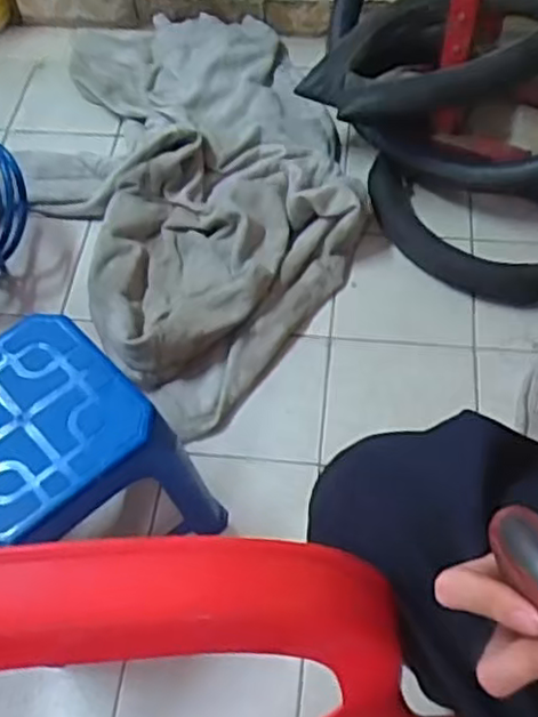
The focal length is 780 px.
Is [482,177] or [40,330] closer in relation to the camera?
[40,330]

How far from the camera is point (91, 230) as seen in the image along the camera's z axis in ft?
4.127

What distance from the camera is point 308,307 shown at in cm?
116.6

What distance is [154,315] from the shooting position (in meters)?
1.158

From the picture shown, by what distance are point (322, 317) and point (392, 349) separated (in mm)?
113

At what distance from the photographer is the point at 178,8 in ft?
5.171

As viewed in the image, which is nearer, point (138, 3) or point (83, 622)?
point (83, 622)

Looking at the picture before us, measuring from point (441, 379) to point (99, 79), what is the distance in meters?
0.876

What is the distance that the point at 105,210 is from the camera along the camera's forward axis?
126.3 centimetres

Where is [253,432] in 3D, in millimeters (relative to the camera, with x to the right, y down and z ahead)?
(-22, 98, 1038)

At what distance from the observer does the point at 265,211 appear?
120.2 cm

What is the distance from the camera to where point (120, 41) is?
1542 mm

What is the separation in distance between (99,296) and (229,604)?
86.5cm

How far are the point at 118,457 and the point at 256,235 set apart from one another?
54.3cm

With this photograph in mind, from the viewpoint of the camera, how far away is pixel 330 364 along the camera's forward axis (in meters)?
1.079

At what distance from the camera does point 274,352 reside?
1.103 meters

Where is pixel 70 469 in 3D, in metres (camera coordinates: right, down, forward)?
(-0.191, 0.107, 0.745)

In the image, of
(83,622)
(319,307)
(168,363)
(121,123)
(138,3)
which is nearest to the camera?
(83,622)

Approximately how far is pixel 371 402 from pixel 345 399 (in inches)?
1.40

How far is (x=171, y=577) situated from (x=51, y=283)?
949 millimetres

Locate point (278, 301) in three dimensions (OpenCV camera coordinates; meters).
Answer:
(0.013, -0.083, 1.155)

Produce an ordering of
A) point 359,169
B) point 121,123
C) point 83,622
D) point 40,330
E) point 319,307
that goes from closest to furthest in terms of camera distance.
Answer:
point 83,622 < point 40,330 < point 319,307 < point 359,169 < point 121,123

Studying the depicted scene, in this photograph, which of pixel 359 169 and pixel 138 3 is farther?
pixel 138 3
